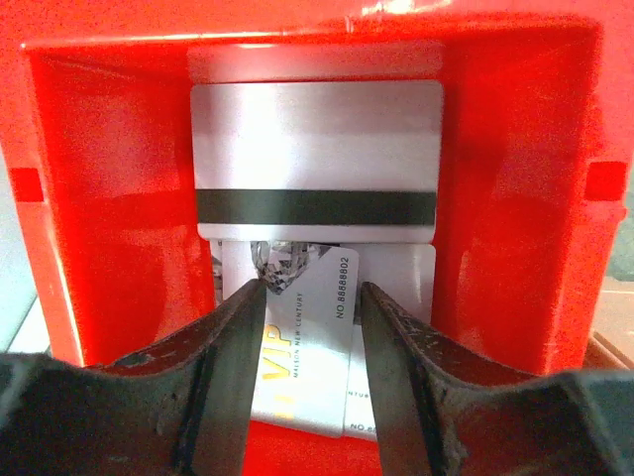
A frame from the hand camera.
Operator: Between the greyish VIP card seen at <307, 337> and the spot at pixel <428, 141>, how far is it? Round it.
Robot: Estimated: 3 inches.
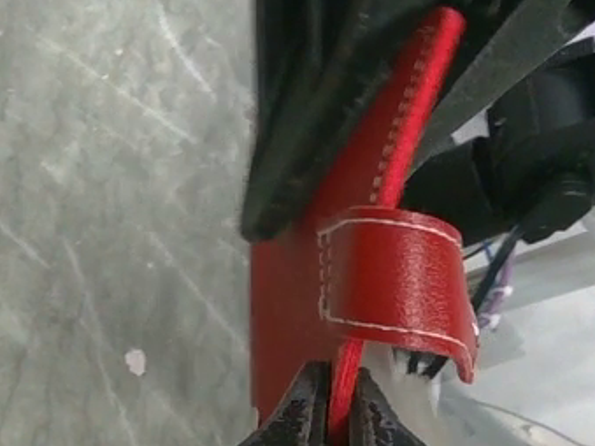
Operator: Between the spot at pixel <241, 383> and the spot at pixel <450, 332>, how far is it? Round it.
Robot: Estimated: 8 inches.
